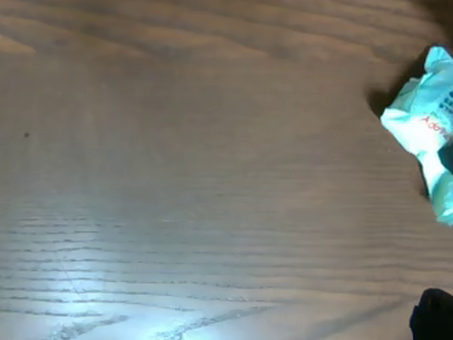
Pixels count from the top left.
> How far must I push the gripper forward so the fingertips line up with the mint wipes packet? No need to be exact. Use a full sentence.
Along where the gripper points, the separation between its tips and the mint wipes packet is 22 centimeters.
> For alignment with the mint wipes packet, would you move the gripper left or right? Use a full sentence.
Relative to my fingers, the mint wipes packet is on my right.
